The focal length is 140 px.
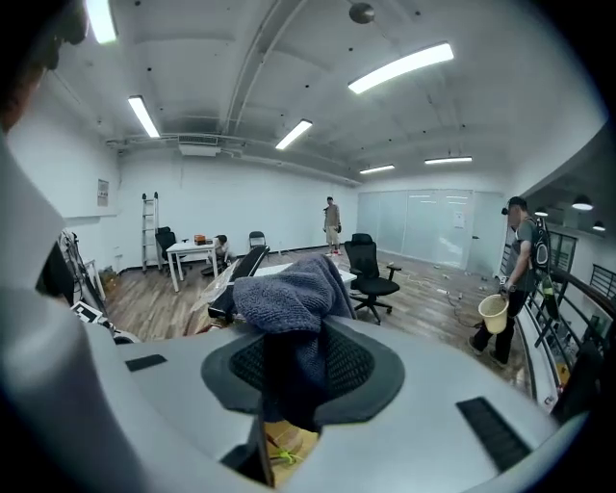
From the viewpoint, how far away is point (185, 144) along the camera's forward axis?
2.301m

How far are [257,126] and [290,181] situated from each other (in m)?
1.931

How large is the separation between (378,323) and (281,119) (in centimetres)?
451.5

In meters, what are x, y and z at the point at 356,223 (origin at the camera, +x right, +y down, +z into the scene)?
(2.354, -0.977, 6.441)

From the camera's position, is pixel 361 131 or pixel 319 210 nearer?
pixel 361 131

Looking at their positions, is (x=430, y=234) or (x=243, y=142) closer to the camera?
(x=243, y=142)

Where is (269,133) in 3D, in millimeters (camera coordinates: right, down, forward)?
(-1032, -3184, 3492)

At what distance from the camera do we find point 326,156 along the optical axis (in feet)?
15.248

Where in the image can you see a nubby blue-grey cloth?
(288, 295)

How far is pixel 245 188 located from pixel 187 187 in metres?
1.620

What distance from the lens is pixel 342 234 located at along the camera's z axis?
6.127m

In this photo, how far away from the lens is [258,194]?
4.117m

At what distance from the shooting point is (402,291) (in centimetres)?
230.7

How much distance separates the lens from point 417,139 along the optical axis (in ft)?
9.881

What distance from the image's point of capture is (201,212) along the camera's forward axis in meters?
3.388

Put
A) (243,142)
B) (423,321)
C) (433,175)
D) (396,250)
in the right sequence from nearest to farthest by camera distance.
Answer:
(423,321) < (243,142) < (433,175) < (396,250)

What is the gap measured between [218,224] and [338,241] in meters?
3.717

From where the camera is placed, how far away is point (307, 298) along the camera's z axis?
0.305 ft
